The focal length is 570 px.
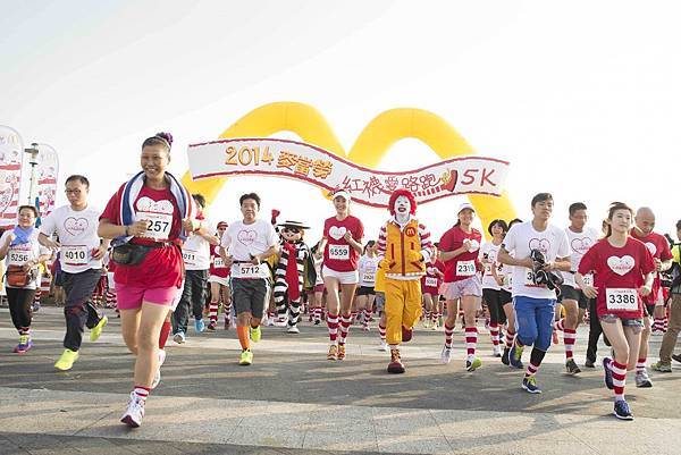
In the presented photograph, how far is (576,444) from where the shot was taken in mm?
4098

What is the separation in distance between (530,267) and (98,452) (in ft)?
14.6

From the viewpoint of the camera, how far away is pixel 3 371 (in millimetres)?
5926

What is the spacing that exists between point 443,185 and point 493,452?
15.5 meters

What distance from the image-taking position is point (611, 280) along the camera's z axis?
5582mm

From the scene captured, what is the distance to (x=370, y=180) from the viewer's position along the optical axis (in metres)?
18.9

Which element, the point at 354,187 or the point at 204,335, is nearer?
the point at 204,335

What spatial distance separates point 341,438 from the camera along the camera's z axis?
3.96 metres

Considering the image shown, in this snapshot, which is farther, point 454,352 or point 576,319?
point 454,352

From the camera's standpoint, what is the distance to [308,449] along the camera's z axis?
3.66 meters

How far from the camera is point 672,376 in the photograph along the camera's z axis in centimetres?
775

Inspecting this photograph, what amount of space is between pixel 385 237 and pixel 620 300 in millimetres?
3060

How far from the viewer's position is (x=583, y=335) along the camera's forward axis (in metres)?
14.1

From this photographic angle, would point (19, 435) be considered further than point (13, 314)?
No

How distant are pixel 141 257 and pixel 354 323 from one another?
12.7 metres

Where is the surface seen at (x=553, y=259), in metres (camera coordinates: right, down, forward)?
(2.34, 0.35, 6.29)

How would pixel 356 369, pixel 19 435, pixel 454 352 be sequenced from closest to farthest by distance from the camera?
pixel 19 435
pixel 356 369
pixel 454 352

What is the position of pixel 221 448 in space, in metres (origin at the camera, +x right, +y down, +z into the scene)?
(-0.75, 1.40, 3.61)

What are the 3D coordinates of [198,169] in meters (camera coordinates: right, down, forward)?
(-4.65, -1.89, 18.66)

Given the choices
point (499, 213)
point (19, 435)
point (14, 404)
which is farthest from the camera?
point (499, 213)

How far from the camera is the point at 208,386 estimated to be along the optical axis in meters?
5.59

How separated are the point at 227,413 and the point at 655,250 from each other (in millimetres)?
6138

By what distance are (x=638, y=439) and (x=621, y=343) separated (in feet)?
4.08
